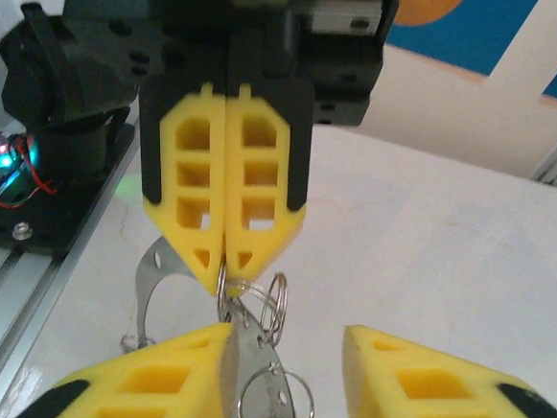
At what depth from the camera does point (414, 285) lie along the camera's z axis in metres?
0.389

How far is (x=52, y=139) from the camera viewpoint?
0.308m

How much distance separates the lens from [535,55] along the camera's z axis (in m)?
0.587

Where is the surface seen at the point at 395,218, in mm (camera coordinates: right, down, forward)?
(146, 11, 468)

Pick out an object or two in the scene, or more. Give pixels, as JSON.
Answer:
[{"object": "keyring", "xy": [142, 293]}]

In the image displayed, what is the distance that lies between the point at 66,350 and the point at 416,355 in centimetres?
25.4

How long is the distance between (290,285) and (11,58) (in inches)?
10.90

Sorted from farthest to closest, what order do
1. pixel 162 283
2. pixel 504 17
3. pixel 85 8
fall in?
pixel 504 17, pixel 162 283, pixel 85 8

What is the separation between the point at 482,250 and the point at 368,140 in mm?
240

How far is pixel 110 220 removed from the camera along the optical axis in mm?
342

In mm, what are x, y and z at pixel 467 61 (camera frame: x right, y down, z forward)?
(305, -238, 596)

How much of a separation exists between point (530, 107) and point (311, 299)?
1.894 feet

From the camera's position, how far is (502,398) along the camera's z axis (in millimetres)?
60

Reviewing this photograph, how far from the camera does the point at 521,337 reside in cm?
37.4

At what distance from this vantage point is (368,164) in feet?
1.797

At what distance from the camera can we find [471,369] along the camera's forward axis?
0.068m

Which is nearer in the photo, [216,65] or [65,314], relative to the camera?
[216,65]

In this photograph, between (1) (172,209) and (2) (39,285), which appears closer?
(1) (172,209)
